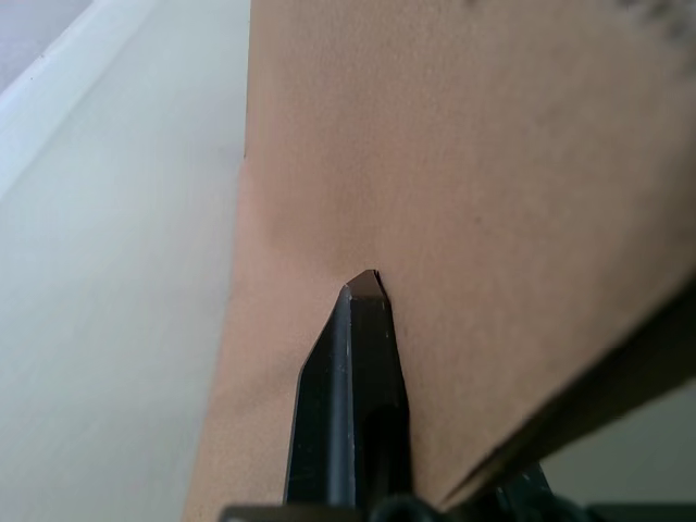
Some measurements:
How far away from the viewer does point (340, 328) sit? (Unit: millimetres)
71
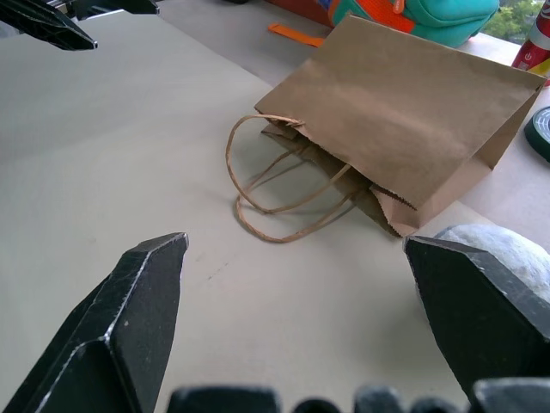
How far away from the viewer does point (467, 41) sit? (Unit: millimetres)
517
